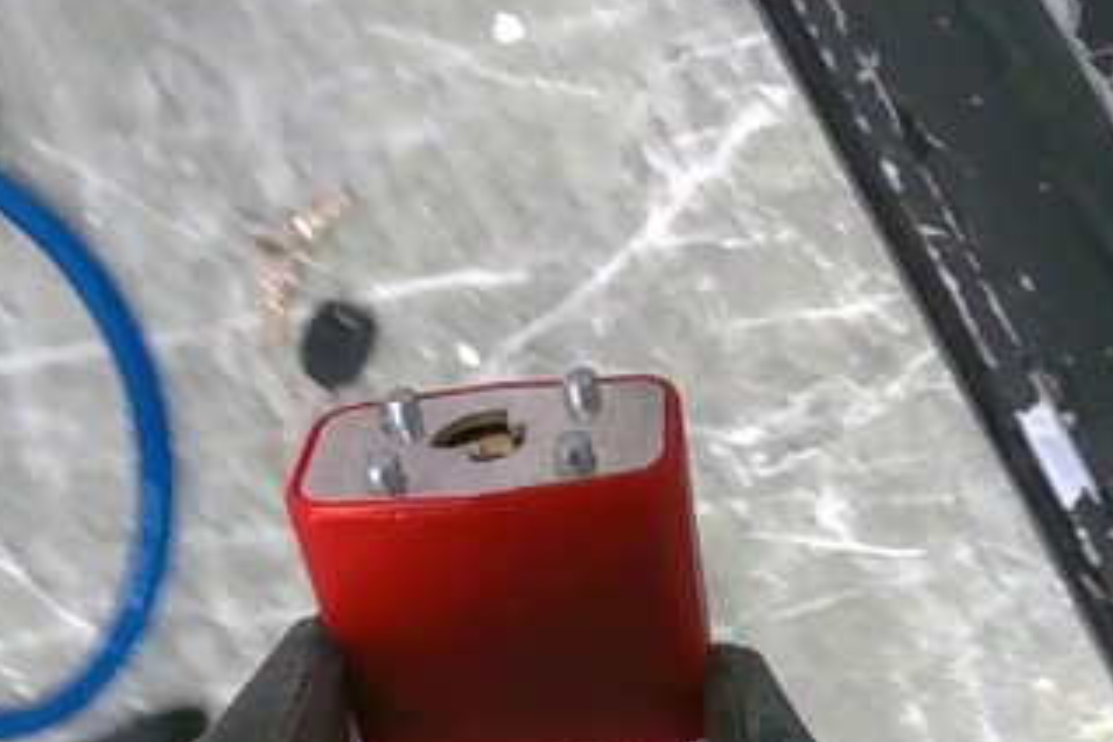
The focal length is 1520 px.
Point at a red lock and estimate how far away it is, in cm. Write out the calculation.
Location: (491, 502)
Opposite edges: (316, 598), (699, 553)
Span in pixels = √((699 - 316)² + (598 - 553)²) = 386 px
Actual span ≈ 3.2 cm
Depth = focal length × actual span / span in pixels = 1520 × 3.2 / 386 = 12.6 cm
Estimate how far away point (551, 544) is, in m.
0.124
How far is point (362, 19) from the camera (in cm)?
51.5
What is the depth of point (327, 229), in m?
0.518
